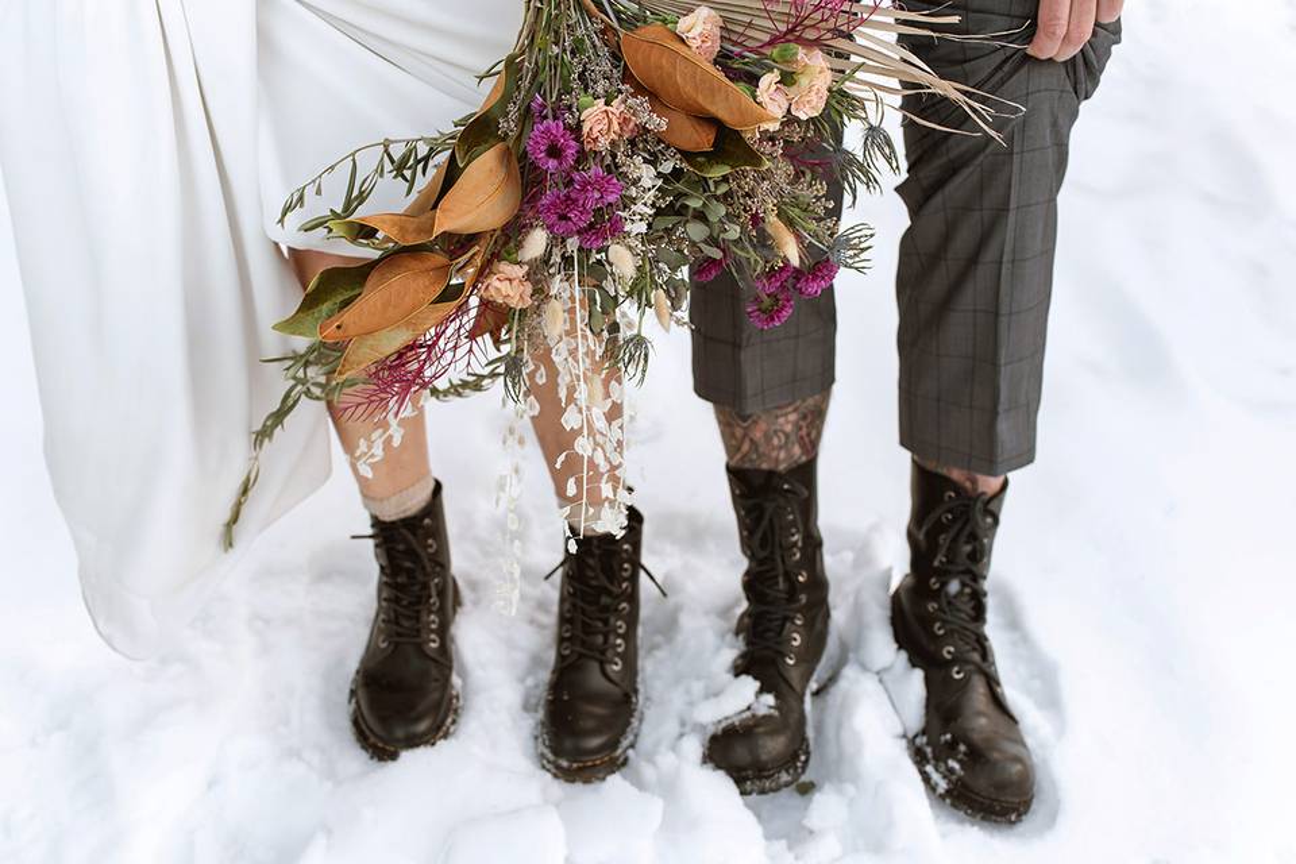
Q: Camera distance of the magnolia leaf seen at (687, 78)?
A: 1.20 m
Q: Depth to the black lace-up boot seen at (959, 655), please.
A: 1.60 m
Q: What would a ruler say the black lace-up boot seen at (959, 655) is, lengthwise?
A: 0.34 m
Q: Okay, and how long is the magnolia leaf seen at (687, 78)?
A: 0.12 m
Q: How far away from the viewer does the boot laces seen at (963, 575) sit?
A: 1.61 m
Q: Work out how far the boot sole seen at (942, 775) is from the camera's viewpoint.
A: 1.55 m
